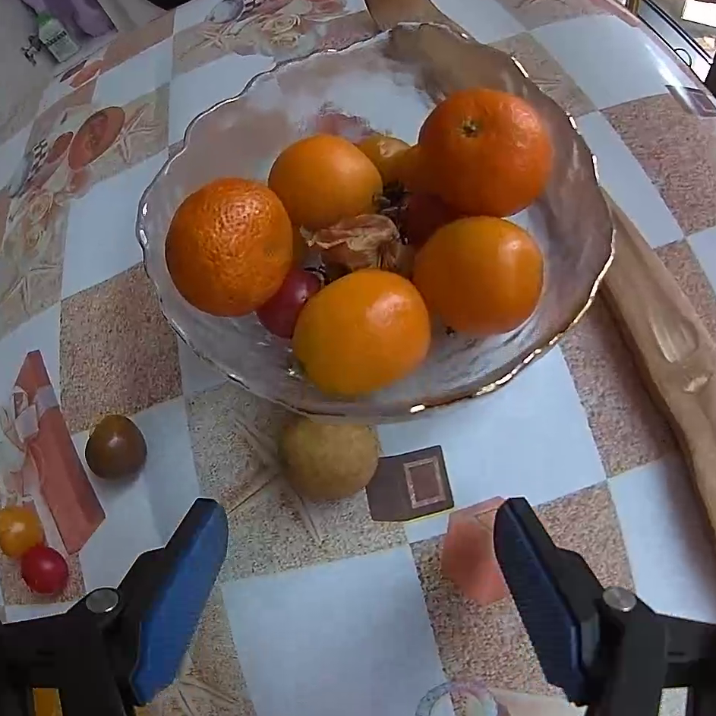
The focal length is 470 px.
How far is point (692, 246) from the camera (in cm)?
13.0
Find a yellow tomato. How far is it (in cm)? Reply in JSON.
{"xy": [17, 530], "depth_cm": 14.2}
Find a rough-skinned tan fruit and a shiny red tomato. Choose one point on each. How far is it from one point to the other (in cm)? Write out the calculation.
Rough-skinned tan fruit: pixel (328, 459), depth ≈ 12.1 cm
Shiny red tomato: pixel (45, 569), depth ≈ 13.8 cm
Offset across the image ≈ 12.2 cm
Depth offset = 13.8 − 12.1 = 1.7 cm
Distance = √(offset across the image² + depth offset²) = √(12.2² + 1.7²) = 12.3 cm
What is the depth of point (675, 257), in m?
0.132
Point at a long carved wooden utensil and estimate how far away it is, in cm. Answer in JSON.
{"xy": [698, 392], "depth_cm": 11.5}
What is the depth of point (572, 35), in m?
0.163
